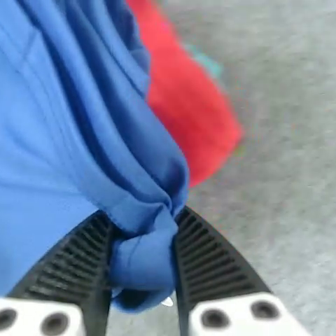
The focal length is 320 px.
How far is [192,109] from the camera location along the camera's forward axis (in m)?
0.207

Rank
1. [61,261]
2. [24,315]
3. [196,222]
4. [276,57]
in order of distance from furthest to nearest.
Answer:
[276,57]
[196,222]
[61,261]
[24,315]

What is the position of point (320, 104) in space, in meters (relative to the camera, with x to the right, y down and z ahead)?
(0.122, -0.051, 0.257)

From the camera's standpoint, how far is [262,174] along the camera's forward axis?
26.3cm

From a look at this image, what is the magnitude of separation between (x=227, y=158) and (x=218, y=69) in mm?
74

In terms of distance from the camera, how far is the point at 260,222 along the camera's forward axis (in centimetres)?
26.4

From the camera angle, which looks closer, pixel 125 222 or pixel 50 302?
pixel 50 302

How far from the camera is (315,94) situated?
10.12 inches

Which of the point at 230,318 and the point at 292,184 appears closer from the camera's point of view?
the point at 230,318

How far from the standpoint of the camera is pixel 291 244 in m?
0.264

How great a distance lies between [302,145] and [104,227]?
0.664ft

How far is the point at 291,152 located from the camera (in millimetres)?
261

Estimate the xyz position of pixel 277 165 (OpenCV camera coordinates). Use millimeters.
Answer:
(90, -2, 262)

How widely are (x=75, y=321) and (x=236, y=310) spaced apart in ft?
0.121

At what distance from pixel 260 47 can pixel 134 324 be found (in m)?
0.252

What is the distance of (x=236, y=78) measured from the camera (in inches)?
10.18

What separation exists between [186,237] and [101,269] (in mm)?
30

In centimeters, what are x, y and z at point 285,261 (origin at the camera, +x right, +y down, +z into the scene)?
(9.7, 7.7, 26.5)

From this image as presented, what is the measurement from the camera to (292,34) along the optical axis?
255 mm

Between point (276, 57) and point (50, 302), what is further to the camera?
point (276, 57)

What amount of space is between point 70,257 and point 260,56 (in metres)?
0.225

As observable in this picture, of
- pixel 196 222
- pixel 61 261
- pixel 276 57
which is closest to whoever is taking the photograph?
pixel 61 261

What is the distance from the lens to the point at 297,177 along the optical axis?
26.2 centimetres
